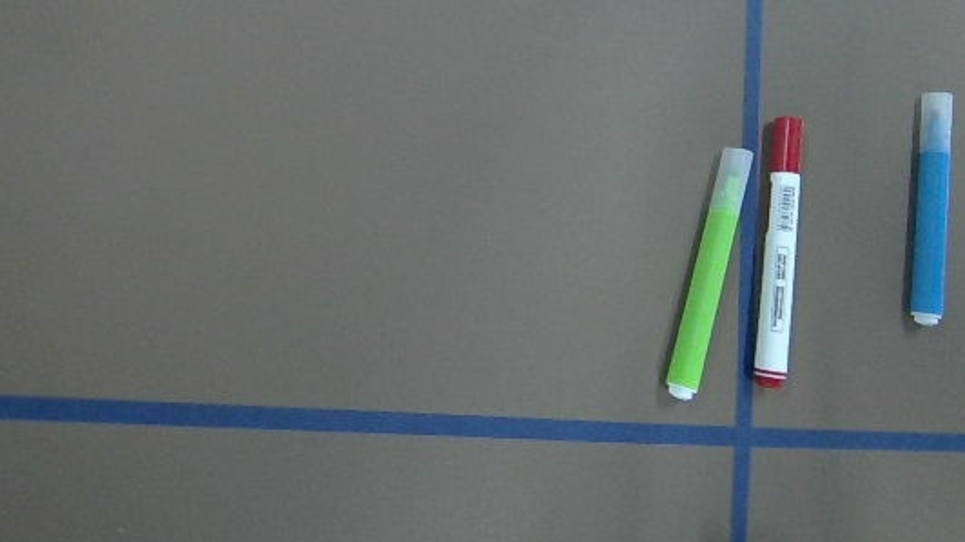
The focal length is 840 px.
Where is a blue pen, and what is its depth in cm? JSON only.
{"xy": [933, 207], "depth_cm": 47.4}
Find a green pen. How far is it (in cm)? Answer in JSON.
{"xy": [693, 334], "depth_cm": 42.5}
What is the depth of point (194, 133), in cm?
38.2
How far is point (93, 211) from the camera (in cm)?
36.7
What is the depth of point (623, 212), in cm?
43.4
